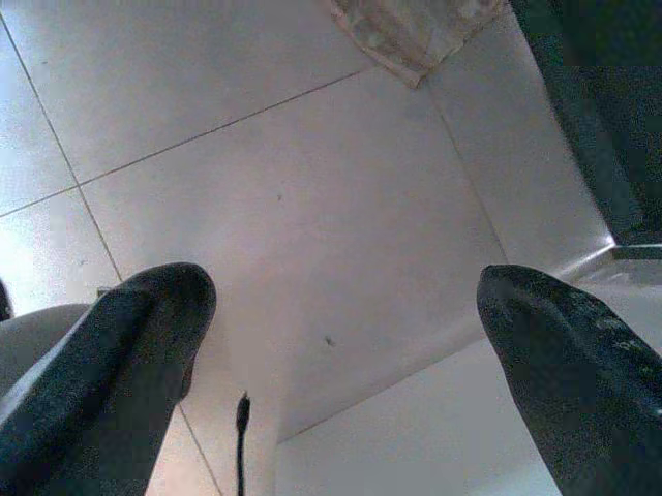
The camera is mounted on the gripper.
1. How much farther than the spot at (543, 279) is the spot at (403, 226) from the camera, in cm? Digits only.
63.2
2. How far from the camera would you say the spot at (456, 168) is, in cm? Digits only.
72.0
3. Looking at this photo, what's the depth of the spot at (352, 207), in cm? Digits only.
69.9
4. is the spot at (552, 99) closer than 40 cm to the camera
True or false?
False.
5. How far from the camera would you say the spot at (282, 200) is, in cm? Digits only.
68.2
